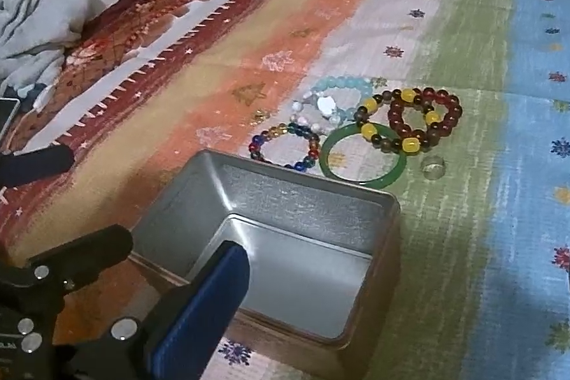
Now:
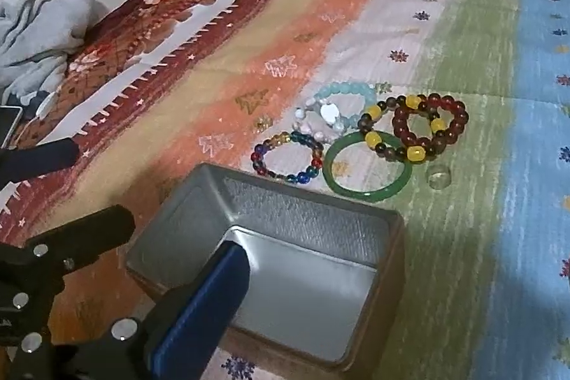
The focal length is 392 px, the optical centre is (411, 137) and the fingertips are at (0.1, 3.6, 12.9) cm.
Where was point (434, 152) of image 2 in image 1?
[429, 144]
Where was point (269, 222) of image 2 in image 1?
[267, 210]
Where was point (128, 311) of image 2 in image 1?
[125, 302]
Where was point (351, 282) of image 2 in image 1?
[347, 268]
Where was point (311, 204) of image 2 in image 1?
[309, 190]
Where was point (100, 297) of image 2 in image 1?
[97, 285]
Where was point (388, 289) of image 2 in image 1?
[383, 275]
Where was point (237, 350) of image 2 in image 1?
[234, 334]
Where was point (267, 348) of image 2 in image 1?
[265, 327]
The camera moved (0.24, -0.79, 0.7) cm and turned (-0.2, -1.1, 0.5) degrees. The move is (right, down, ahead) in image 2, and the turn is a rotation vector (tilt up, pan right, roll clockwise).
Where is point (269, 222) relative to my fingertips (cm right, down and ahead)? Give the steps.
Match in image 1: (267, 210)
Lens distortion: too large to triangulate
Depth ≈ 25.0 cm
Right of the camera ≈ -9.7 cm
Down from the camera ≈ 5.8 cm
Offset = (right, down, depth) - fingertips = (-9.7, 5.8, 25.0) - (0.1, 3.6, 12.9) = (-9.8, 2.2, 12.1) cm
Is that point where the fingertips would close? no
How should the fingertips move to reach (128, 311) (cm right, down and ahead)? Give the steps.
Match in image 1: (125, 302)
Lens distortion: too large to triangulate
Depth ≈ 20.4 cm
Right of the camera ≈ -20.2 cm
Down from the camera ≈ 12.4 cm
Offset = (right, down, depth) - fingertips = (-20.2, 12.4, 20.4) - (0.1, 3.6, 12.9) = (-20.3, 8.8, 7.5) cm
Is that point where the fingertips would close? no
